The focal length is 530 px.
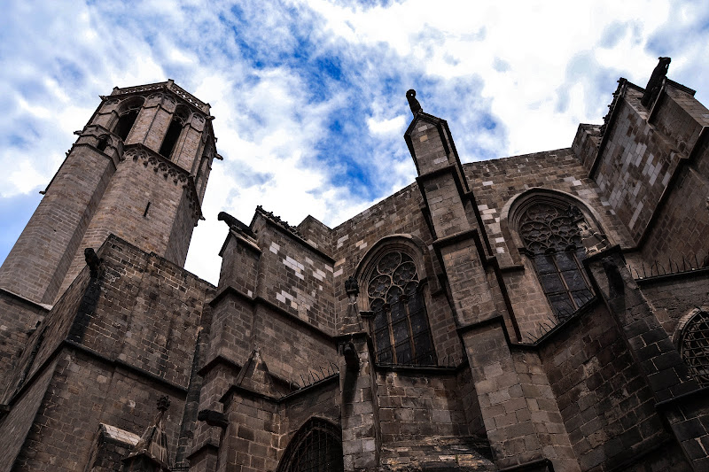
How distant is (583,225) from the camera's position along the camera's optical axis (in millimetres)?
6980

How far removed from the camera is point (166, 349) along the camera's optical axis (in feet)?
38.6

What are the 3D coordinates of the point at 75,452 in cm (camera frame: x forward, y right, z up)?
(909, -474, -368)

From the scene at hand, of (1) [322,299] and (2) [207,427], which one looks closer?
(2) [207,427]

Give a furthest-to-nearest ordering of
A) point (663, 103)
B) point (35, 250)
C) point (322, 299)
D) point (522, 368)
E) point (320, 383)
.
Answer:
point (35, 250) → point (322, 299) → point (663, 103) → point (320, 383) → point (522, 368)

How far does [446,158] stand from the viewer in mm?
9867

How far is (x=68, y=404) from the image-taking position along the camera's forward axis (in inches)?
370

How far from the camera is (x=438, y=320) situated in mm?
9852

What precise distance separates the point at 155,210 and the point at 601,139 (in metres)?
15.0

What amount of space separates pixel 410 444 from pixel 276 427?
2331 mm

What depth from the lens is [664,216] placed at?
9.35 m

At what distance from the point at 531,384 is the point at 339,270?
22.6 feet

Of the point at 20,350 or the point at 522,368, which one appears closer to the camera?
the point at 522,368

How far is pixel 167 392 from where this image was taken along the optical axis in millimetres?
11008

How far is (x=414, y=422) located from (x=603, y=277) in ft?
9.86

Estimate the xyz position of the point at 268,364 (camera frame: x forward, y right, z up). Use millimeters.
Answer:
(9172, -1467, -2205)

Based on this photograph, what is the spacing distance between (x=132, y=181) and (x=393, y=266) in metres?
12.1

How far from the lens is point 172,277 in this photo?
43.4ft

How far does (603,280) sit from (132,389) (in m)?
8.76

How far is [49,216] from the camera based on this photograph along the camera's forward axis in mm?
16766

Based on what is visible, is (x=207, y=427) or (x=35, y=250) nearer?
(x=207, y=427)

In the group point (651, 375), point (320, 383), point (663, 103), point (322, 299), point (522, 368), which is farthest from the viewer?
point (322, 299)

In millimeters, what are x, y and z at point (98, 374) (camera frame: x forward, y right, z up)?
(10133, -4846, -2621)
